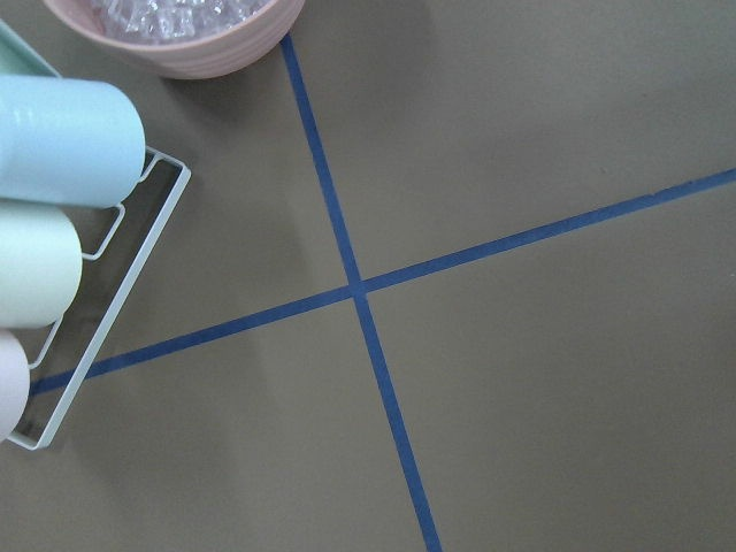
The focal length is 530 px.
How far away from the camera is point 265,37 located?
37.0 cm

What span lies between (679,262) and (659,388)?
0.10 meters

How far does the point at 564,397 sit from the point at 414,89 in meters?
0.27

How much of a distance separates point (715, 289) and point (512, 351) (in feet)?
0.53

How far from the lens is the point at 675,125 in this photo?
424mm

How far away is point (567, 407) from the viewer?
1.277ft

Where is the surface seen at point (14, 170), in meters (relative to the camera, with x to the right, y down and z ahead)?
(-0.184, -0.056, 0.277)

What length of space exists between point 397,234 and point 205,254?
0.15 metres

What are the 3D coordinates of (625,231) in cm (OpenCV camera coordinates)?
(19.7, -3.6, 41.1)

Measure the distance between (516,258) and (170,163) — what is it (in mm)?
281

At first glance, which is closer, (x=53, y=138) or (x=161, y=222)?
(x=53, y=138)

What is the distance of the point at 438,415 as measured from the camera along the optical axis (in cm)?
39.0

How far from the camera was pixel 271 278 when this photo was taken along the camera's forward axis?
41.0cm

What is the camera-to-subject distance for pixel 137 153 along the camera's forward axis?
327 mm

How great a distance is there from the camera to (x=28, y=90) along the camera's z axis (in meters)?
0.28

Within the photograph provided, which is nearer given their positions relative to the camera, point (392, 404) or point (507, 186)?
point (392, 404)

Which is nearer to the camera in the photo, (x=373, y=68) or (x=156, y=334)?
(x=156, y=334)

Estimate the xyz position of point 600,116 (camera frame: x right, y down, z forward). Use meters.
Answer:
(0.186, -0.130, 0.427)

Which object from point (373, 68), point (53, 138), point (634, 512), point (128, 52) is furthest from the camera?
point (373, 68)

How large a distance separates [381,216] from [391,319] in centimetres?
8.0

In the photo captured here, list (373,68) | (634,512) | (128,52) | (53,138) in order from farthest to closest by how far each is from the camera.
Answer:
(373,68)
(634,512)
(128,52)
(53,138)

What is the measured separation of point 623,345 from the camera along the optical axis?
1.299 feet

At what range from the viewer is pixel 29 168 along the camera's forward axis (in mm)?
283
